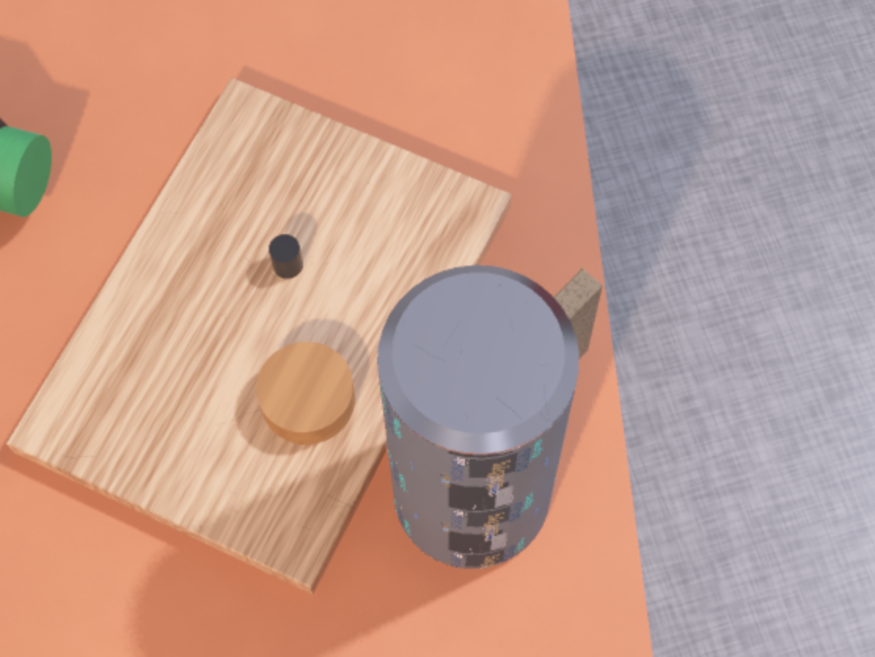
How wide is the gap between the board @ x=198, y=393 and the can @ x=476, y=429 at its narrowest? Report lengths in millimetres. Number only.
7
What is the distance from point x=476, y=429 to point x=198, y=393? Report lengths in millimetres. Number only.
164
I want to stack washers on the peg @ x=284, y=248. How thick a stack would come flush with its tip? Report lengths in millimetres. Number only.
14
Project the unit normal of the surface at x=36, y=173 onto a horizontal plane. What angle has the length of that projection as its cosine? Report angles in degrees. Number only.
0
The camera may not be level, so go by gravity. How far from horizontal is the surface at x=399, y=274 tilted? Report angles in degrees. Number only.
0
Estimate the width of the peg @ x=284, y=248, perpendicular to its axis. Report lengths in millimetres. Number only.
11
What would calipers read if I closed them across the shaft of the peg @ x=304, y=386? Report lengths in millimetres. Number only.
32
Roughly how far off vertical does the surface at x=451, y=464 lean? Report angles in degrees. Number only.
0
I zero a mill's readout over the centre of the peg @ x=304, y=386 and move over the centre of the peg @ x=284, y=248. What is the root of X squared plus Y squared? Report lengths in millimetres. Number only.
51
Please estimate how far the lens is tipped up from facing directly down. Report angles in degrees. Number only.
22
